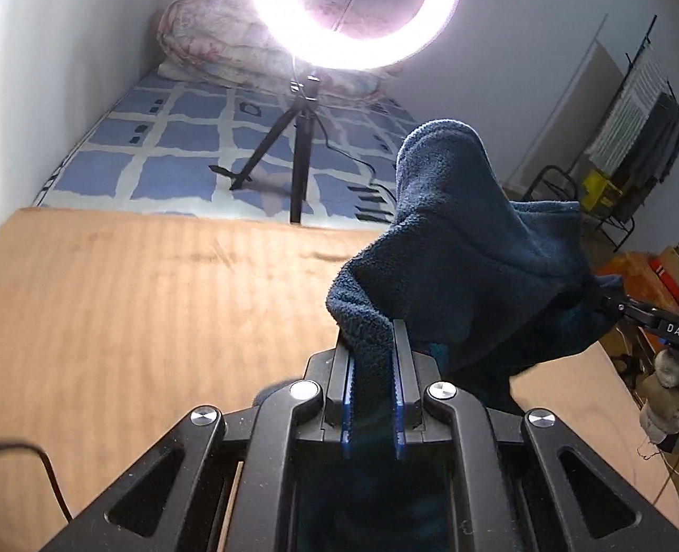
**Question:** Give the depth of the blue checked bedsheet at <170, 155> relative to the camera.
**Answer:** 0.457 metres

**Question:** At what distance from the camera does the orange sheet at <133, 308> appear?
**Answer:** 0.264 metres

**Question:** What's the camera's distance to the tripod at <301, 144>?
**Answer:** 0.392 metres

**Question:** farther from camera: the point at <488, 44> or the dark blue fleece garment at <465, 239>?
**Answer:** The point at <488, 44>

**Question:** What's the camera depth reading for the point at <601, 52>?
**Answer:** 1.300 metres

